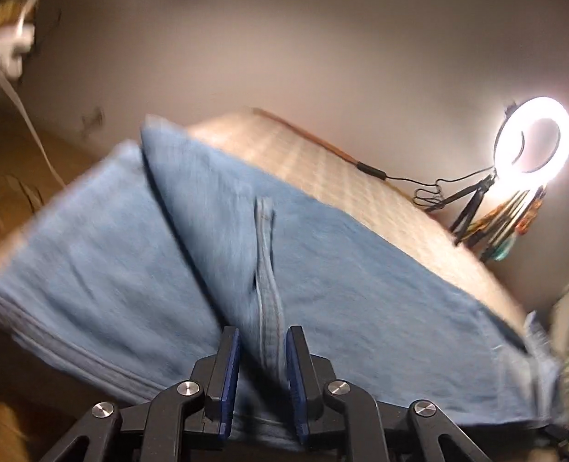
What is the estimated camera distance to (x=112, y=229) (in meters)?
0.137

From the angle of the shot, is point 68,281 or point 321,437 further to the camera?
point 68,281

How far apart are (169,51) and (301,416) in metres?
0.694

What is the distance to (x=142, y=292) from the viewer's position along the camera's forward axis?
11.9 cm

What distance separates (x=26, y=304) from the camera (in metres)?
0.078

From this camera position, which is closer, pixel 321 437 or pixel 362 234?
pixel 321 437

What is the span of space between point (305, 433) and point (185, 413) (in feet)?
0.107

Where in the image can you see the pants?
[314,287]

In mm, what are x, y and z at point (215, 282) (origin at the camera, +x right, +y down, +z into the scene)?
(-34, 25, 133)

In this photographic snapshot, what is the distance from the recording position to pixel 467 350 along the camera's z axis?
0.679 ft

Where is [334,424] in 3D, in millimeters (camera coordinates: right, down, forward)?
(14, 50, 61)

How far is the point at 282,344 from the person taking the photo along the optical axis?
114mm

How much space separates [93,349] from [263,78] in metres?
0.575

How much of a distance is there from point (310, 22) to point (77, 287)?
1.902 feet

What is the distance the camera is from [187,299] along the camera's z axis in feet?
0.416

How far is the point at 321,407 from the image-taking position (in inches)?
2.67

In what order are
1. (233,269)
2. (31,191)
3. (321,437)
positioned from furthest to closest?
(31,191), (233,269), (321,437)

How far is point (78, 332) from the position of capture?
3.37 inches
